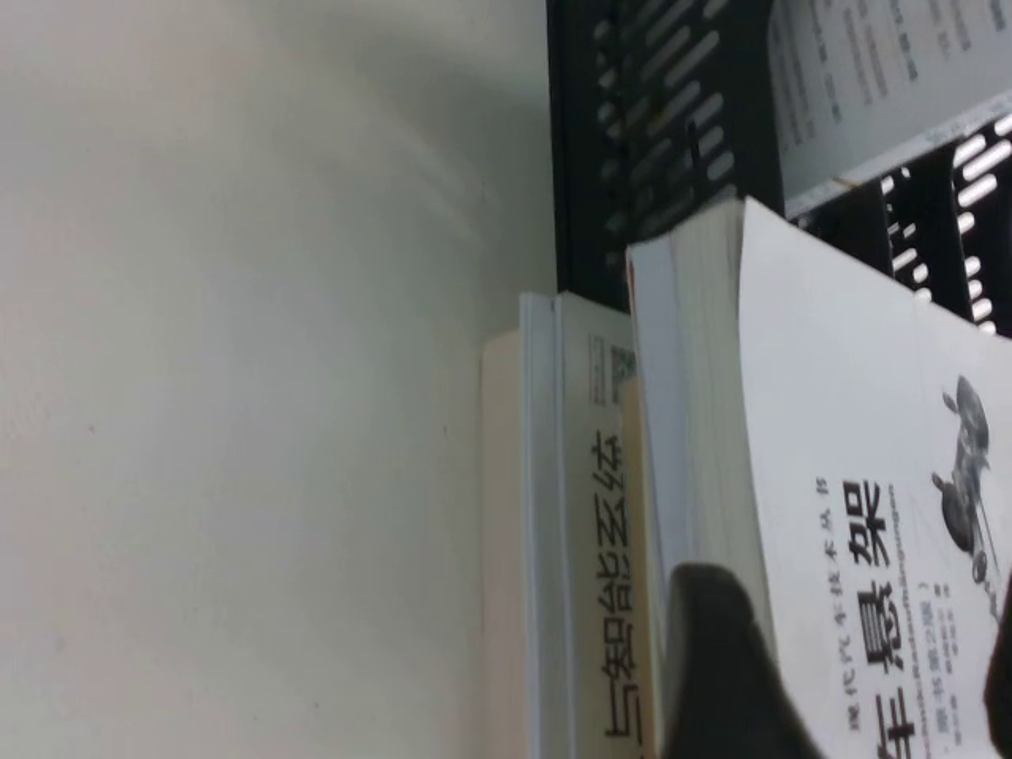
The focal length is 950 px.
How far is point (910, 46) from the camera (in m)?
0.316
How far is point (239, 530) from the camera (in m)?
0.274
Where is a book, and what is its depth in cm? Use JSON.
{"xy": [563, 663], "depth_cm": 29.1}
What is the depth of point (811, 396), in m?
0.248
